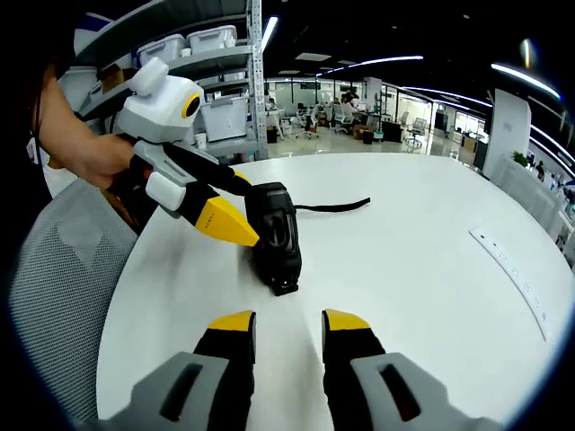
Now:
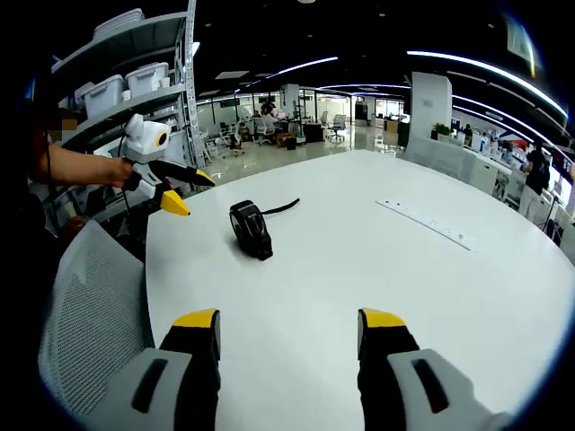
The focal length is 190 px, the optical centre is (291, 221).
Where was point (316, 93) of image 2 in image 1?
[398, 93]
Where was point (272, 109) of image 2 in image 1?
[353, 98]
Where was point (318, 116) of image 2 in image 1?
[398, 115]
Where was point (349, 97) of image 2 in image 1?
[431, 103]
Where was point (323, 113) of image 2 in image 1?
[404, 114]
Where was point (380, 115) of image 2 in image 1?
[459, 129]
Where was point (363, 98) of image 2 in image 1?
[444, 107]
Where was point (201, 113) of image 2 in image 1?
[281, 91]
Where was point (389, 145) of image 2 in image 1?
[463, 163]
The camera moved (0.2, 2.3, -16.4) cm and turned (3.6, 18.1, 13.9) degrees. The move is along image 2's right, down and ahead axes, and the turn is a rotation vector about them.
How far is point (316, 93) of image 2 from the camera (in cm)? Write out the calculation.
In image 1: (398, 93)
Lens distortion: too large to triangulate
Estimated depth ≈ 510.8 cm
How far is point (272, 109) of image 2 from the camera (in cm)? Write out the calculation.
In image 1: (353, 98)
Lens distortion: too large to triangulate
Estimated depth ≈ 492.0 cm
